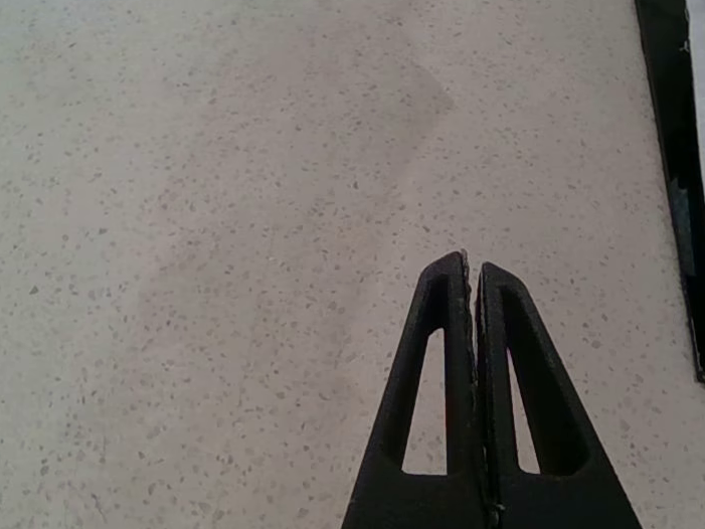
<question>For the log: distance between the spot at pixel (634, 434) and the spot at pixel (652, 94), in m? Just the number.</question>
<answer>0.226</answer>
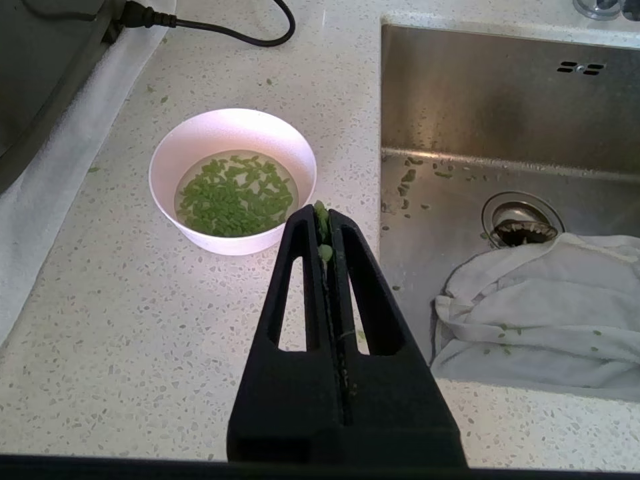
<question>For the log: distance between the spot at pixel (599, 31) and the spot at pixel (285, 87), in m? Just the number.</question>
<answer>0.316</answer>
